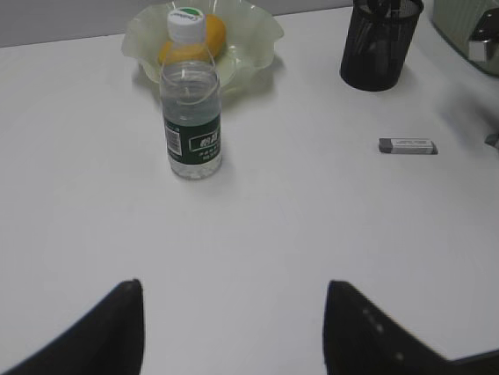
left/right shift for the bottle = Left: 34 millimetres
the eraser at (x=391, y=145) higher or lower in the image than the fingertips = Higher
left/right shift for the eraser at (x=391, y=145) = Right: 186 millimetres
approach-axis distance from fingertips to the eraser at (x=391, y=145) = 381 millimetres
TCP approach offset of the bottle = 306 millimetres
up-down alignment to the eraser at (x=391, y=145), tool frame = Down: 48 millimetres
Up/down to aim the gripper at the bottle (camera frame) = Up
